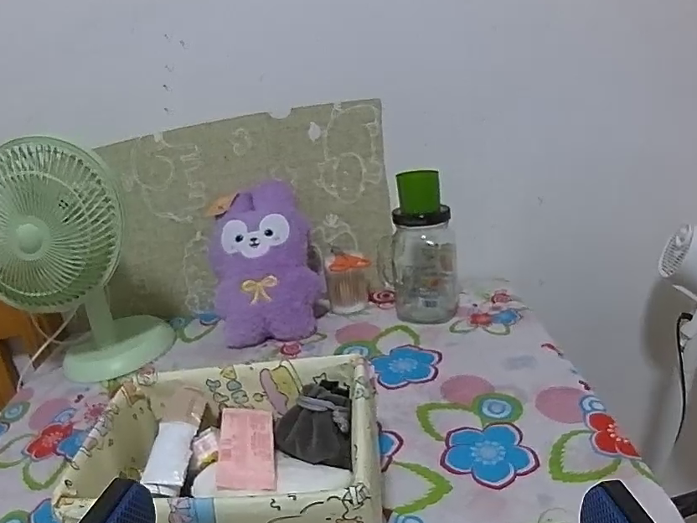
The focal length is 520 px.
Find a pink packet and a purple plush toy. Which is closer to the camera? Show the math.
Pink packet: pixel (246, 464), depth ≈ 32.8 cm
Purple plush toy: pixel (270, 290), depth ≈ 62.6 cm
Depths: 32.8 < 62.6
Closer to the camera: pink packet
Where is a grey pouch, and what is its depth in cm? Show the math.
Position in the image: (312, 430)
Opposite edges: (312, 383), (312, 463)
Apparent span = 463 − 383 = 80 px
Real span ≈ 5.6 cm
Distance from the camera = focal length × real span / apparent span = 520 × 5.6 / 80 = 36.4 cm
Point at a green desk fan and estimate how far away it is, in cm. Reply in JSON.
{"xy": [42, 210], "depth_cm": 47.1}
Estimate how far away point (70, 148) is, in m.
0.467
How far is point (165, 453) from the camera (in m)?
0.334
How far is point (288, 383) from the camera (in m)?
0.389
